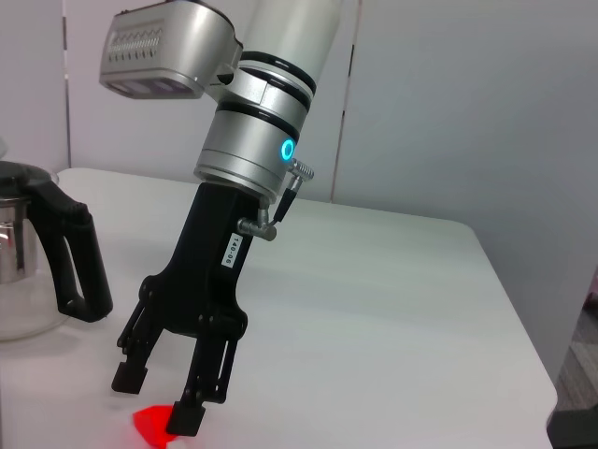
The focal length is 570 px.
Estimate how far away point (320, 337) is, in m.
0.50
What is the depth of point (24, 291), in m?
0.49
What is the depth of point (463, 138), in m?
0.80
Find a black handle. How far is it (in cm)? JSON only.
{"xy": [59, 219], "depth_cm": 40.8}
